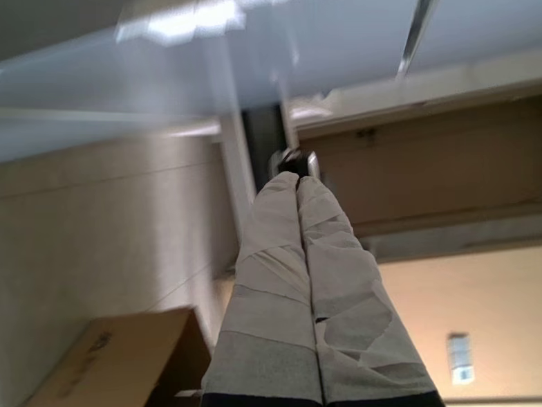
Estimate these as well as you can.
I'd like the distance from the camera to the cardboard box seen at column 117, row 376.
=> 4.8 ft
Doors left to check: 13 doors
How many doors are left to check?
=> 13 doors
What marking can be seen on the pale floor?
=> The floor has thin straight lines between its large tiles.
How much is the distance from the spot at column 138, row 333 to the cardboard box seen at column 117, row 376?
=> 0.7 ft
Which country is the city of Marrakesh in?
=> Marrakesh is in Morocco.
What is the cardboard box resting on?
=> The cardboard box is resting on the tiled floor.
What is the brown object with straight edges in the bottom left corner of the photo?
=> It is a cardboard box.
